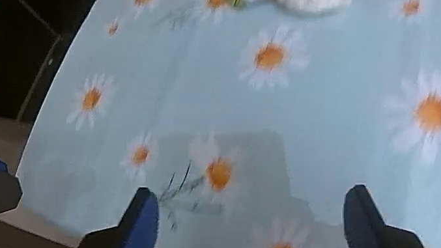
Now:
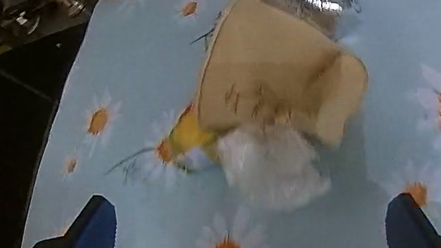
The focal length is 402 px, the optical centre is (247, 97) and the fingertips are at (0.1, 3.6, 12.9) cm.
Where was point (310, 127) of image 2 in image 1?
out of view
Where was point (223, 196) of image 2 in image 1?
[267, 17]
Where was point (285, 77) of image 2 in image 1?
out of view
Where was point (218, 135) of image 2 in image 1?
out of view
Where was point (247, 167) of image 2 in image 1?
out of view
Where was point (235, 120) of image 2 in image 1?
out of view
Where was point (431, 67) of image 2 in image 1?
out of view
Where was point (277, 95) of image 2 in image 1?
out of view
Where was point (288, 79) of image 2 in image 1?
out of view
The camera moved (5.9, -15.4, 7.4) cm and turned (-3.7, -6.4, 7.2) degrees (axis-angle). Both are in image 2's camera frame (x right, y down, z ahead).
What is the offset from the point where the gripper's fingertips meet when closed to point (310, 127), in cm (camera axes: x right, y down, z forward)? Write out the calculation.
Same point in image 1: out of view, so can't triangulate
Estimated depth ≈ 18.5 cm
Right of the camera = (x - centre x) × depth / focal length = (310 - 247) × 18.5 / 402 = 2.9 cm
Down from the camera = (y - centre y) × depth / focal length = (127 - 97) × 18.5 / 402 = 1.4 cm
Offset = (right, down, depth) - fingertips = (2.9, 1.4, 18.5) - (0.1, 3.6, 12.9) = (2.8, -2.2, 5.6) cm
Between the fingers? no
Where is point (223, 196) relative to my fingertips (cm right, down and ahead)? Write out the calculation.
Same point in image 1: (267, 17)
Lens distortion: small
With the camera's turn undone = (267, 17) rotated by (3.7, 6.4, -7.2) degrees = (301, -16)
Parallax in y = -16 - 196 = -212 px
Pixels from centre = -16 - 97 = -113 px
Depth = (focal length × move down - pixels from centre × move ahead) / parallax = (402 × (-15.4) - (-113) × 7.4) / (-212) = (-6190.8 - (-836.2)) / (-212) = -5354.6 / (-212) = 25.3 cm
Right of the camera = (x - centre x) × depth / focal length = (223 - 247) × 25.3 / 402 = -1.5 cm
Down from the camera = (y - centre y) × depth / focal length = (196 - 97) × 25.3 / 402 = 6.2 cm
Offset = (right, down, depth) - fingertips = (-1.5, 6.2, 25.3) - (0.1, 3.6, 12.9) = (-1.6, 2.6, 12.4) cm
Between the fingers? no
